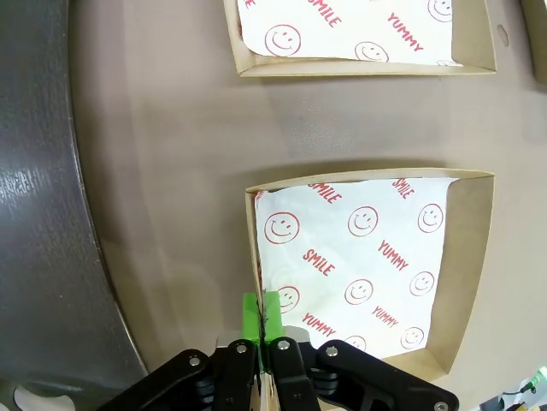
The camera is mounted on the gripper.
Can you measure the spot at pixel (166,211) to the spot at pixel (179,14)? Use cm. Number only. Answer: 10
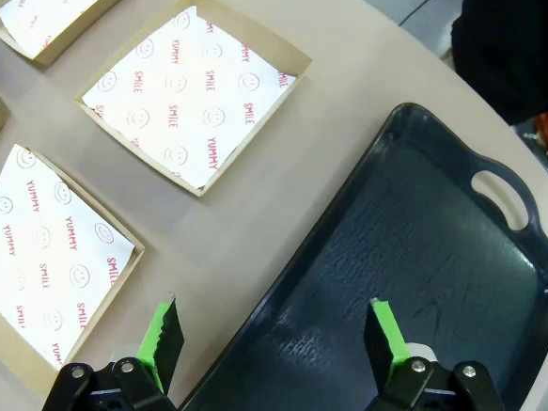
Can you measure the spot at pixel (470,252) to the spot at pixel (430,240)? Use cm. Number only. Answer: 5
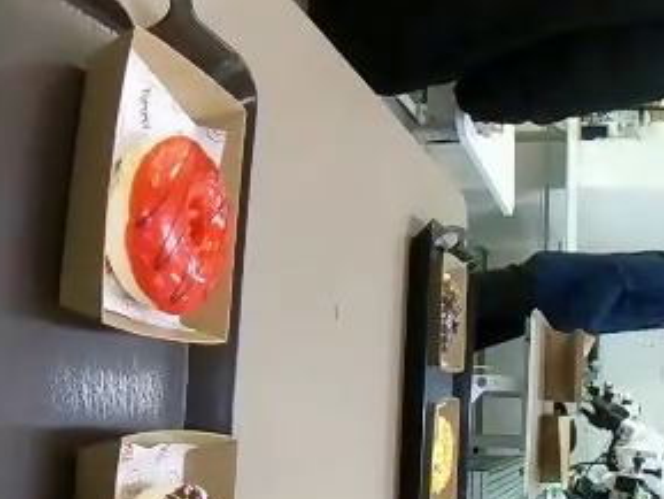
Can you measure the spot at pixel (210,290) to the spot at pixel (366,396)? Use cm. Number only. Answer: 43
